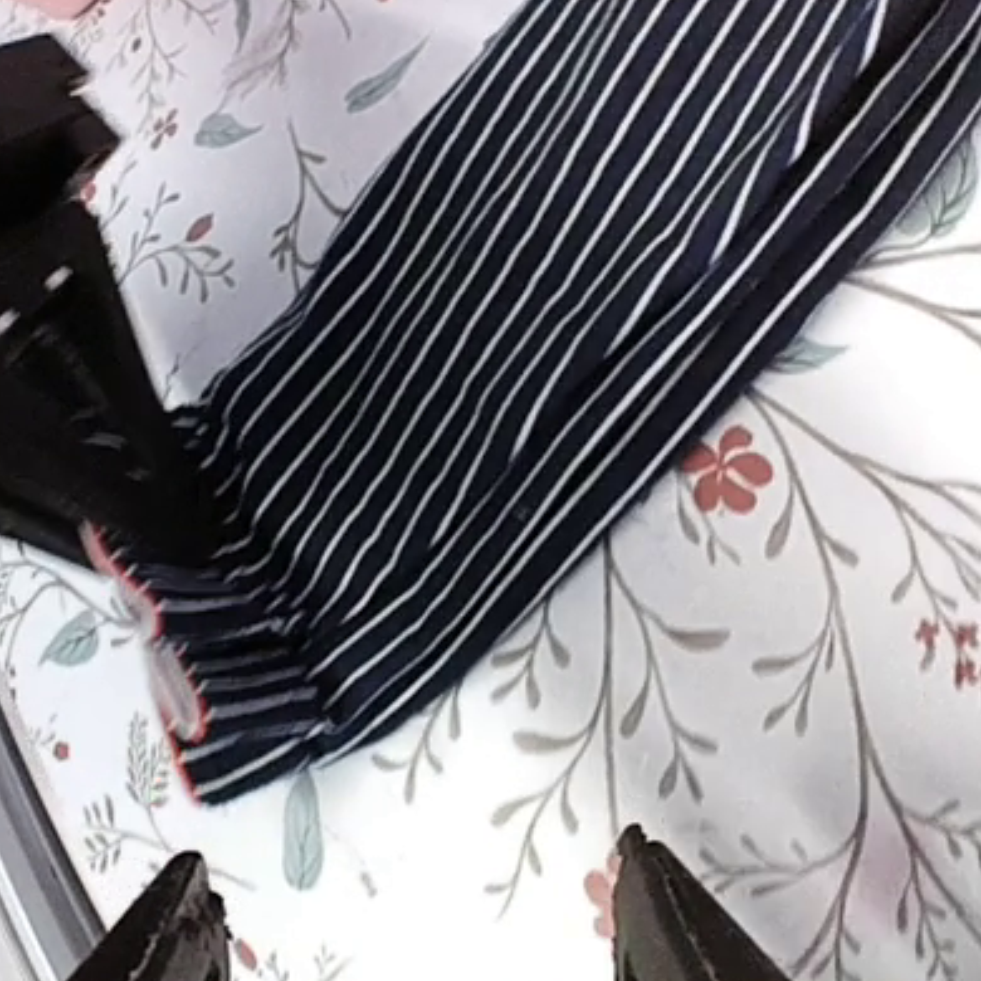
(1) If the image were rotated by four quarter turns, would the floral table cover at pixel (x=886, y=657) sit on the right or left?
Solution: right
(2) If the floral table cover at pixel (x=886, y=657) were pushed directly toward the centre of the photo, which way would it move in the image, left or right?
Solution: left
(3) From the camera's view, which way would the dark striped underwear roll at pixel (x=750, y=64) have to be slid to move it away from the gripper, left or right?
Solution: right
